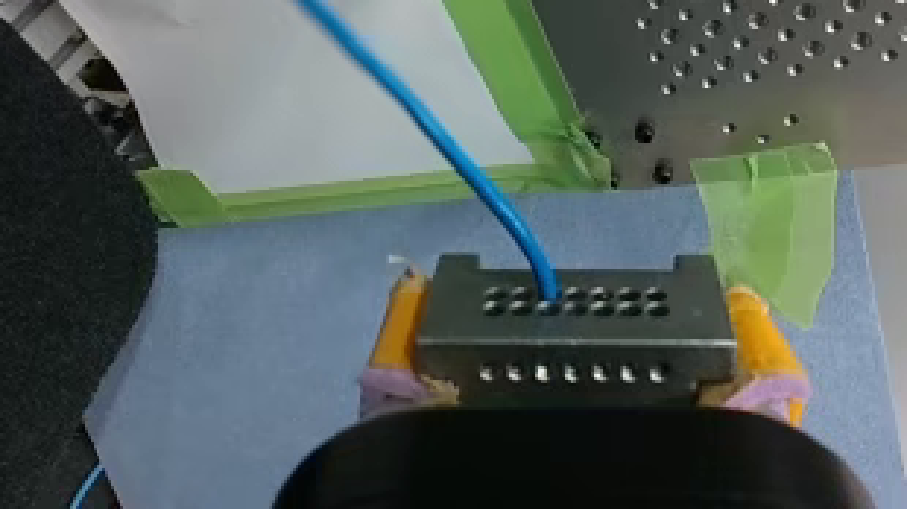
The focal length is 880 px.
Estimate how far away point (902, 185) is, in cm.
51.3
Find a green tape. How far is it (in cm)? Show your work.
Pixel: (765, 191)
Opposite edges: (761, 154), (784, 316)
Size in pixels = √((784 - 761)² + (316 - 154)²) = 164 px
Real size ≈ 8.3 cm
Distance from the camera = focal length × real size / size in pixels = 880 × 8.3 / 164 = 44.5 cm
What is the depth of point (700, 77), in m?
0.419
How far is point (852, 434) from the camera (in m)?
0.659
